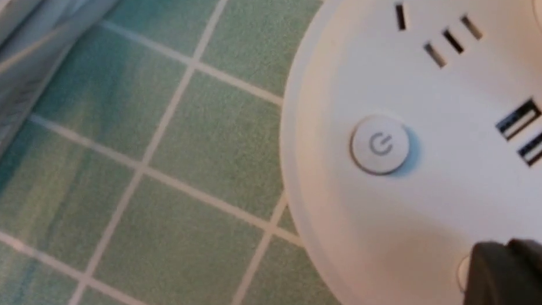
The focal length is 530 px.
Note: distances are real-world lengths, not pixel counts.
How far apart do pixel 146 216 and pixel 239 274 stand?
0.036m

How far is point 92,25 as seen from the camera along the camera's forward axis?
0.602ft

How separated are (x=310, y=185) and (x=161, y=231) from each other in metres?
0.058

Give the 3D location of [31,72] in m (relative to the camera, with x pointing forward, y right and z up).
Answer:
(0.175, -0.077, 0.026)

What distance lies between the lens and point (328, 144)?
0.142m

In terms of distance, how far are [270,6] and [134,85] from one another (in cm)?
5.4

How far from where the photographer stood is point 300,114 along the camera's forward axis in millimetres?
146

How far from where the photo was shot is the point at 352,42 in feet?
0.476

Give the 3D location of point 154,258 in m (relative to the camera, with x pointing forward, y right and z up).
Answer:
(0.173, -0.037, -0.034)

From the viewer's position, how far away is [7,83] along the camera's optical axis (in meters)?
0.169

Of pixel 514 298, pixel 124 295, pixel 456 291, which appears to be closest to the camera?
pixel 514 298

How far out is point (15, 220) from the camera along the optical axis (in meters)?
0.179

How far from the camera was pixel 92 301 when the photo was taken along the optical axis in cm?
17.3

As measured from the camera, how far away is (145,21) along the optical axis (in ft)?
0.604

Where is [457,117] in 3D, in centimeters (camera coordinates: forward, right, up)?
(13.8, 5.0, 0.9)

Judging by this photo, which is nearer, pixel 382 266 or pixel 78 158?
pixel 382 266

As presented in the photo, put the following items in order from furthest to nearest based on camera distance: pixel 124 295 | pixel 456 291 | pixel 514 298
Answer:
pixel 124 295, pixel 456 291, pixel 514 298

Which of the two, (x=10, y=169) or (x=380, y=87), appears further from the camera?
(x=10, y=169)

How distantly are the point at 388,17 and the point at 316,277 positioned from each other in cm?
8.3

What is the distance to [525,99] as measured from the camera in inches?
5.41

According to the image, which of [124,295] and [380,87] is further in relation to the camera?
[124,295]
